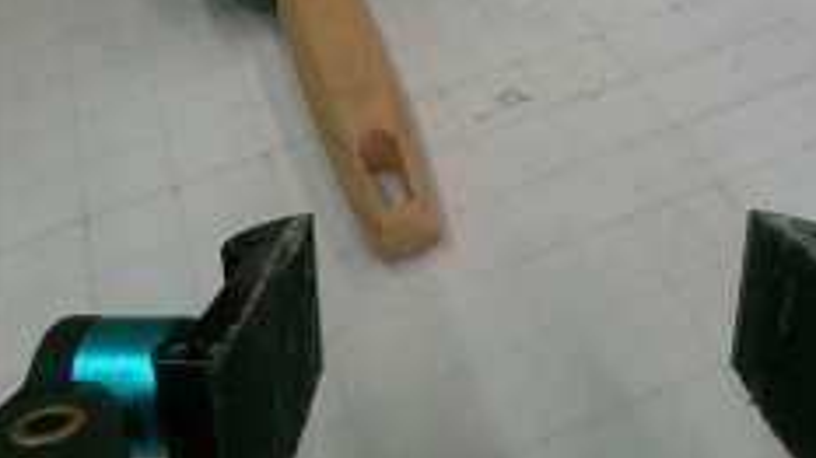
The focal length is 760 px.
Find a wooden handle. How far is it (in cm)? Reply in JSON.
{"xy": [344, 71], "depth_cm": 18.4}
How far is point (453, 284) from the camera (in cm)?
16.5
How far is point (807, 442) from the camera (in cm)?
8.6
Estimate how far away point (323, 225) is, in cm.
18.0
